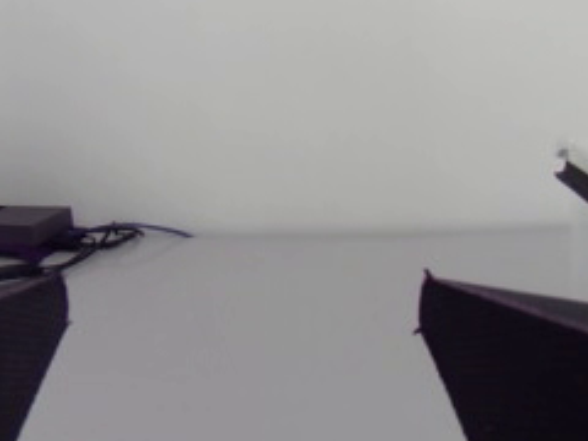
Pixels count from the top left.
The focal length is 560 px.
Is the spot at pixel [79, 437] less than 700 mm from the camera?
Answer: yes
What's the camera depth reading for the spot at pixel [15, 412]?
Answer: 82 mm
In this picture, how far from the camera is the spot at pixel [496, 322]?
Answer: 82 mm
Depth to the spot at pixel [165, 74], please.
Answer: 799 mm
Tell me the distance from the camera to the spot at pixel [456, 84].
Answer: 735 mm
Estimate the camera's range to the spot at pixel [6, 74].
Answer: 840 mm
Can you tell how far the spot at pixel [184, 74] is from the camera?
Answer: 795 mm
Straight-line distance, the spot at pixel [79, 437] to the spot at pixel [496, 322]?
Answer: 378 mm
